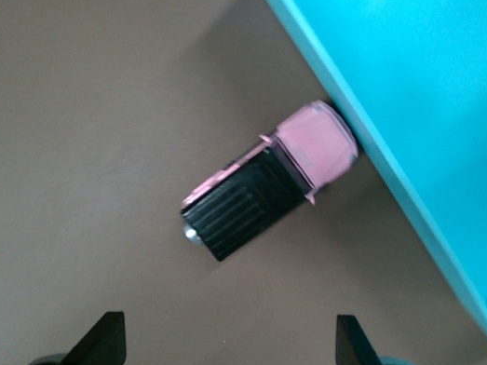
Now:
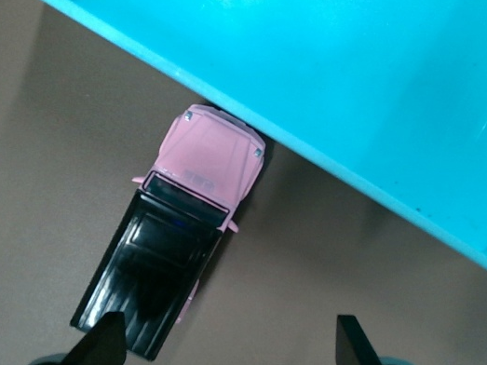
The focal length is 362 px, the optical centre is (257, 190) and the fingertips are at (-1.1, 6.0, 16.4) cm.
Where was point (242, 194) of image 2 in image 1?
[328, 180]
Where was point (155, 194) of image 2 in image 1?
[273, 153]
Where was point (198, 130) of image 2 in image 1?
[318, 121]
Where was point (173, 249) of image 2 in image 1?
[271, 195]
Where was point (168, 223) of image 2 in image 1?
[275, 177]
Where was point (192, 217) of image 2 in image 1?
[291, 179]
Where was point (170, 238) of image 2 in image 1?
[272, 187]
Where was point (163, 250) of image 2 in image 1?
[264, 193]
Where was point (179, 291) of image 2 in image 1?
[259, 225]
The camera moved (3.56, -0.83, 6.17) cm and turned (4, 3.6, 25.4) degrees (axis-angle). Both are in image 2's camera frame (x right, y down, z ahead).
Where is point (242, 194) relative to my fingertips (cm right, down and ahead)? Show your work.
Match in image 1: (328, 180)
Lens distortion: small
With the camera's turn undone = (328, 180) rotated by (-4, -3.6, -25.4) degrees = (300, 180)
Disparity in x = 300 - 242 = 58 px
Pixels from centre = 300 - 257 = 43 px
Depth = (focal length × move right - pixels from centre × move ahead) / disparity = (362 × 3.56 - 43 × 6.17) / 58 = (1288.72 - 265.31) / 58 = 1023.41 / 58 = 17.6 cm
Right of the camera = (x - centre x) × depth / focal length = (242 - 257) × 17.6 / 362 = -0.7 cm
Down from the camera = (y - centre y) × depth / focal length = (194 - 190) × 17.6 / 362 = 0.2 cm
From the fingertips = (right, down, depth) - fingertips = (-0.7, 0.2, 17.6) - (-1.1, 6.0, 16.4) = (0.4, -5.8, 1.2) cm
If I closed now, would that point be between the fingertips? no
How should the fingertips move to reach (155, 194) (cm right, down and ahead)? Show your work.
Match in image 1: (273, 153)
Lens distortion: small
With the camera's turn undone = (273, 153) rotated by (-4, -3.6, -25.4) degrees = (239, 179)
Disparity in x = 239 - 155 = 84 px
Pixels from centre = 239 - 257 = -18 px
Depth = (focal length × move right - pixels from centre × move ahead) / disparity = (362 × 3.56 - (-18) × 6.17) / 84 = (1288.72 - (-111.06)) / 84 = 1399.78 / 84 = 16.7 cm
Right of the camera = (x - centre x) × depth / focal length = (155 - 257) × 16.7 / 362 = -4.7 cm
Down from the camera = (y - centre y) × depth / focal length = (194 - 190) × 16.7 / 362 = 0.2 cm
From the fingertips = (right, down, depth) - fingertips = (-4.7, 0.2, 16.7) - (-1.1, 6.0, 16.4) = (-3.6, -5.8, 0.3) cm
If I closed now, would that point be between the fingertips? no
